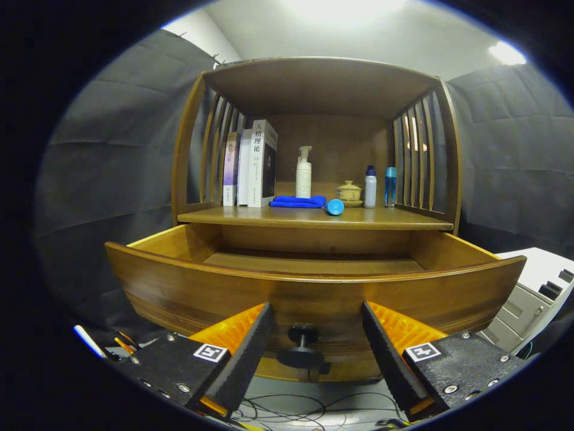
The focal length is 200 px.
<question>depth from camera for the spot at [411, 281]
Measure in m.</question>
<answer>0.115</answer>
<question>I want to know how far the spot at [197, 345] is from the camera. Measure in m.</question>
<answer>0.069</answer>
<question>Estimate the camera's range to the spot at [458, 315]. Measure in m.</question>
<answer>0.109</answer>
